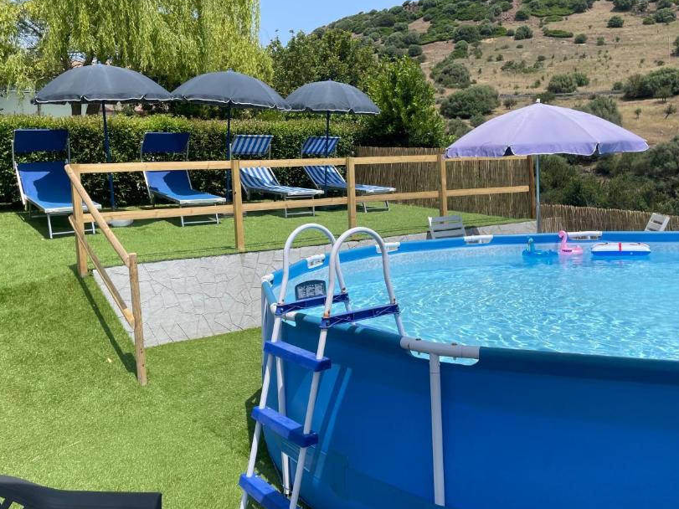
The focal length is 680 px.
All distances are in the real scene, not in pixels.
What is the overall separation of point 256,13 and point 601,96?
26538 millimetres

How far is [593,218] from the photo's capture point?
36.1ft

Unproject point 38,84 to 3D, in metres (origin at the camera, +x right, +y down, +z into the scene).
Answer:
(-7.30, -4.14, 16.33)

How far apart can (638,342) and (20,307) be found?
5580mm

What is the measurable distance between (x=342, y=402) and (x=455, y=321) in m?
3.03

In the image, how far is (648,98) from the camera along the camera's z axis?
37299mm

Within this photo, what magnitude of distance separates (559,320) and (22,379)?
4.57 m

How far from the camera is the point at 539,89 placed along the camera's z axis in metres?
42.9

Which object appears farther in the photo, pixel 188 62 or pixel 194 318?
pixel 188 62

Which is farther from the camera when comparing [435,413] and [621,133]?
[621,133]

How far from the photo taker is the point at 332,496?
3569mm

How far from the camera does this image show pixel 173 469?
167 inches

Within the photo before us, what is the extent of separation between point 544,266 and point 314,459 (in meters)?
5.64

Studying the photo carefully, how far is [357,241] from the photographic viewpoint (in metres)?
9.18

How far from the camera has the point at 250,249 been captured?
8.10 meters

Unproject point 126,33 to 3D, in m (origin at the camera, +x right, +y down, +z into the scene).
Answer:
(-4.57, -4.74, 14.38)

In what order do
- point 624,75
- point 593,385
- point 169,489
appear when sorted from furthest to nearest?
1. point 624,75
2. point 169,489
3. point 593,385

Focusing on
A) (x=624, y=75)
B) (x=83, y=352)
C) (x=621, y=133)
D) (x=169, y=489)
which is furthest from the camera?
(x=624, y=75)

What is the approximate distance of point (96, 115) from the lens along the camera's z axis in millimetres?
13219

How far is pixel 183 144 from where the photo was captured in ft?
38.1

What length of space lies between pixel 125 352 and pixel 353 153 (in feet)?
35.8

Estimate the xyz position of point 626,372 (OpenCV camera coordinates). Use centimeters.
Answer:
(106, 43, 257)

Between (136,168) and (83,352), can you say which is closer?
(83,352)
